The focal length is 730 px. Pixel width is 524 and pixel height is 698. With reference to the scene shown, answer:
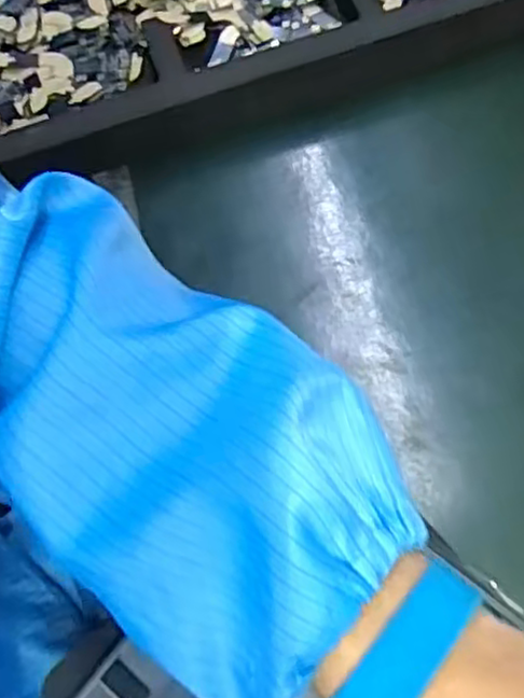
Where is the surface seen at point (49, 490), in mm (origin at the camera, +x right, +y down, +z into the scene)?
(-65, 43, 248)

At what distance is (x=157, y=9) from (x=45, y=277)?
234 mm

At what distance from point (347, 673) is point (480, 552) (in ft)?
0.363

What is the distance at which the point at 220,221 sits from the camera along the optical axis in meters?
0.388

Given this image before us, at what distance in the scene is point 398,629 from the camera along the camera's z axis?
224 mm

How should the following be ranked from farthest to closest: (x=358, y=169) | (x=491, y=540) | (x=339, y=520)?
(x=358, y=169), (x=491, y=540), (x=339, y=520)

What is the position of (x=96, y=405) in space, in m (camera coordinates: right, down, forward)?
(-0.053, 0.017, 0.254)

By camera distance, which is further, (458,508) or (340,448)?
(458,508)

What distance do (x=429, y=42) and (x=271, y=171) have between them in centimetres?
11.5

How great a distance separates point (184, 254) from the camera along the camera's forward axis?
38.1 centimetres

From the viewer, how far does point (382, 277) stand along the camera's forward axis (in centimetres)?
36.7

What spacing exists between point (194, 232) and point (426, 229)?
0.121 metres

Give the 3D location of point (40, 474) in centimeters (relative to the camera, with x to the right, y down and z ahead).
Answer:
(-6.9, 3.9, 25.1)

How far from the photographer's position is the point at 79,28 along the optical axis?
435mm

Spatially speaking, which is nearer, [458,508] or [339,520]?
[339,520]

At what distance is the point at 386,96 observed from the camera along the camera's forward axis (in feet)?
1.302

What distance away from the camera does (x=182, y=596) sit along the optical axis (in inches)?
9.15

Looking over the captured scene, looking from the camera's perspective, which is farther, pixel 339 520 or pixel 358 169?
pixel 358 169

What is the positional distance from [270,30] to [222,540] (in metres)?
0.315

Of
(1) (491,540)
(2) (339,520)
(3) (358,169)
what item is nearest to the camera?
(2) (339,520)

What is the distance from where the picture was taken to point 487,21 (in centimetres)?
38.4

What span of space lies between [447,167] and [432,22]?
0.277 ft

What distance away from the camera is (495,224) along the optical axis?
0.369 m
